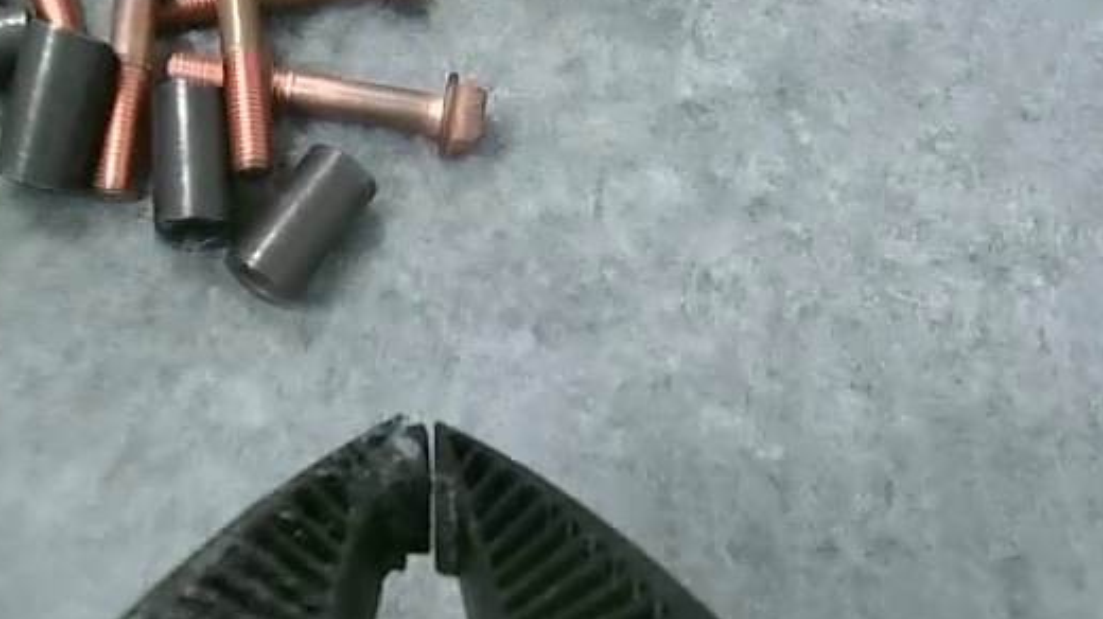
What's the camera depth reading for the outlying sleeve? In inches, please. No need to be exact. 8
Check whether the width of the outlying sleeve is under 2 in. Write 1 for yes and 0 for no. 1
